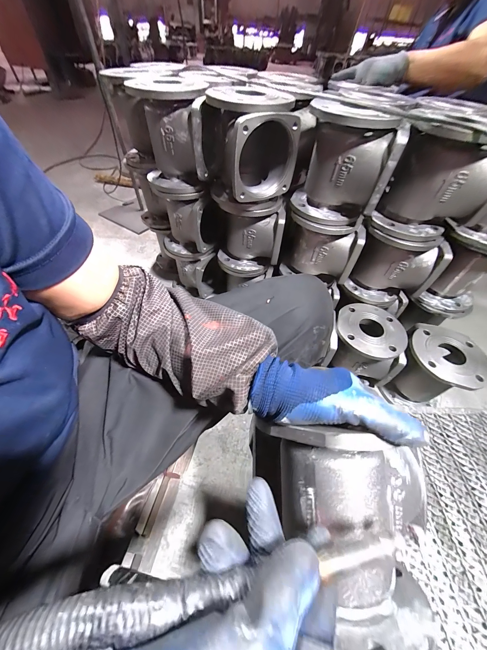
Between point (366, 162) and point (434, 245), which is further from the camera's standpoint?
point (434, 245)

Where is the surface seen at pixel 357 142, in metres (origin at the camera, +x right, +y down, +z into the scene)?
(0.216, -0.345, 0.451)

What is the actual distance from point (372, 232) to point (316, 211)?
14.1cm

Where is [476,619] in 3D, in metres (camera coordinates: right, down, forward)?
(0.313, 0.394, 0.321)

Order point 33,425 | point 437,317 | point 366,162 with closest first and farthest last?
point 33,425, point 366,162, point 437,317

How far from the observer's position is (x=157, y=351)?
25.4cm

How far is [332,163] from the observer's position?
1.622 feet

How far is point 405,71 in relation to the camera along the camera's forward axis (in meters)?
0.594

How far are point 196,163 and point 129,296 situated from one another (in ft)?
1.525

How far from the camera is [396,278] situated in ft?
2.068

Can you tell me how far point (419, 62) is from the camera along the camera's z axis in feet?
1.814

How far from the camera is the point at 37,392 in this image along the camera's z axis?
0.586ft

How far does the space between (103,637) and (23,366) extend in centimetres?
15.5

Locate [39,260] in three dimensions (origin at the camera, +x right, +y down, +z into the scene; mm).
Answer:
(-146, -47, 172)

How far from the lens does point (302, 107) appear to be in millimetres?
564

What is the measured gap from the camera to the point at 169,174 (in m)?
0.626

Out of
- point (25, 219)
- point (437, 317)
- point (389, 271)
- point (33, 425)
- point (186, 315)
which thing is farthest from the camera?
point (437, 317)

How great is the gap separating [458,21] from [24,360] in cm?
135.4

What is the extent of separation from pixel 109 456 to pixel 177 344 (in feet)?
0.528

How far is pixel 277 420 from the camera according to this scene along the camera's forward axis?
0.230 metres

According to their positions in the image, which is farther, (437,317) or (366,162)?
(437,317)

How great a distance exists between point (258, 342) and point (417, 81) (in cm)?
87.4
